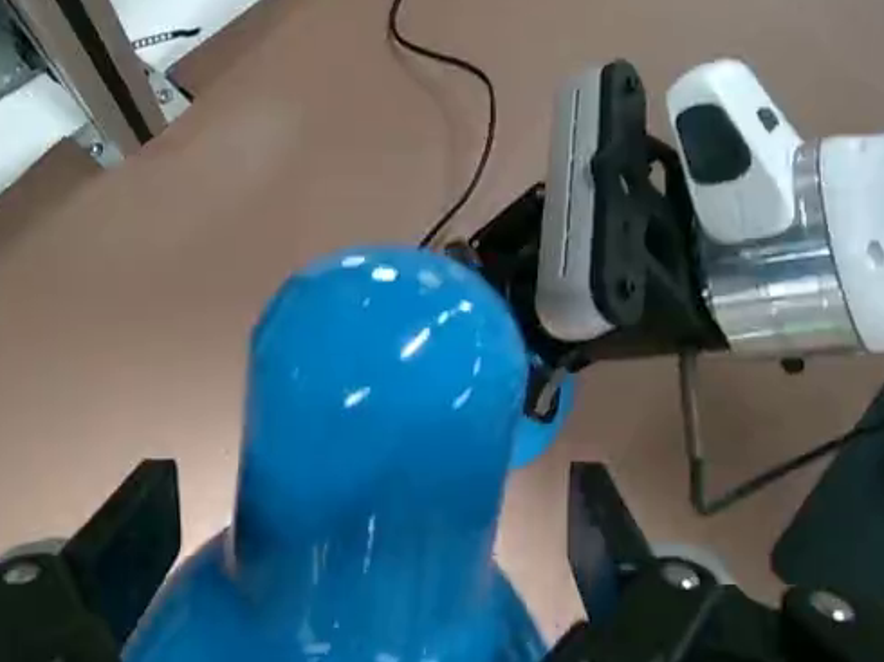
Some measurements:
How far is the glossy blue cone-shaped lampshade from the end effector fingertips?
1.2 in
